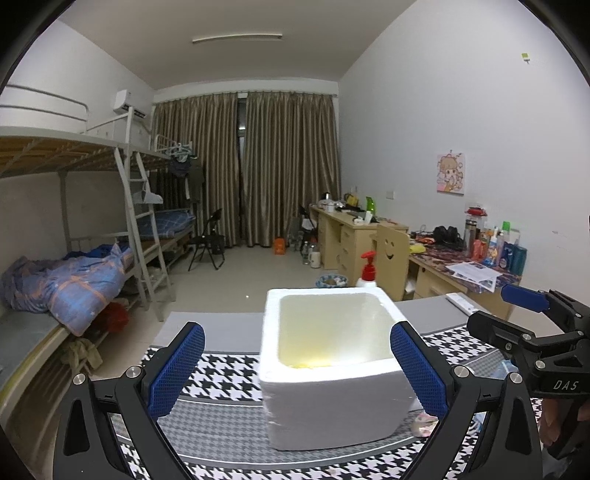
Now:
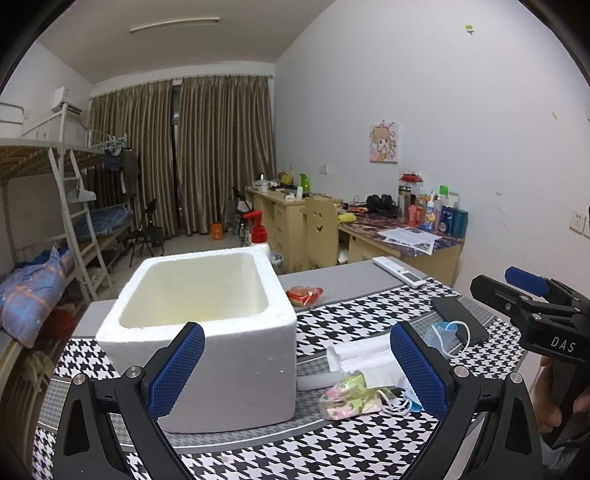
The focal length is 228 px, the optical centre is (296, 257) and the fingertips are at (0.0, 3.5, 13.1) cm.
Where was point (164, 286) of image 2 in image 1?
[292, 318]
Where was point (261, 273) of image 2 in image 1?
[393, 317]
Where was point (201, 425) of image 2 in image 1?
[312, 443]
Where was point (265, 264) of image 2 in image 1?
[392, 307]
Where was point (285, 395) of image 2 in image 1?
[393, 417]
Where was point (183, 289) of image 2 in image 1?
[305, 320]
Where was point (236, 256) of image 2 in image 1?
[360, 295]
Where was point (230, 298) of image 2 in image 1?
[345, 331]
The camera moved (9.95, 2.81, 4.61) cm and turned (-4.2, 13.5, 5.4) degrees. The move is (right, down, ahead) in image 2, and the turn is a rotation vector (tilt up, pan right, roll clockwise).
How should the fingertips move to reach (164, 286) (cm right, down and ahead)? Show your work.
Same point in image 1: (292, 318)
Lens distortion: too large to triangulate
Depth by eye: about 26.8 cm
Right of the camera: about -17.8 cm
Down from the camera: about 4.0 cm
Offset = (right, down, depth) - fingertips = (-17.8, 4.0, 26.8) - (0.0, 3.5, 13.1) = (-17.8, 0.5, 13.7) cm
Between the fingers? no
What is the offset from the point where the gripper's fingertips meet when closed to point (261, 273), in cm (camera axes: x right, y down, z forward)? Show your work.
Same point in image 1: (393, 317)
Lens distortion: too large to triangulate
Depth by eye: about 23.7 cm
Right of the camera: about -3.7 cm
Down from the camera: about 1.8 cm
Offset = (right, down, depth) - fingertips = (-3.7, 1.8, 23.7) - (0.0, 3.5, 13.1) = (-3.7, -1.7, 10.6) cm
Between the fingers? no
